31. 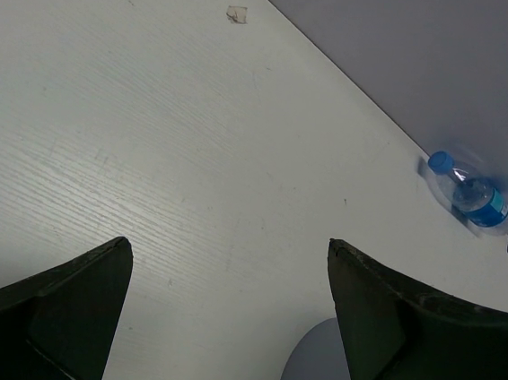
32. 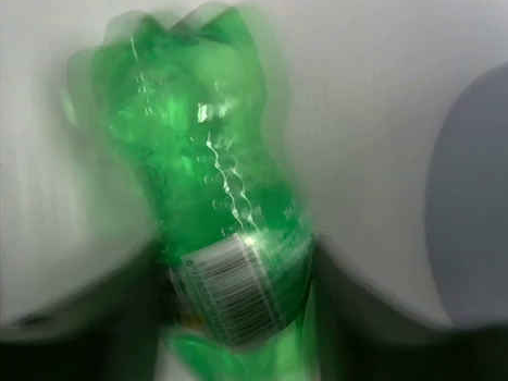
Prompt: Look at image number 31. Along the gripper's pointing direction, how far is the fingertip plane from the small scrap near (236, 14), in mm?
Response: 340 millimeters

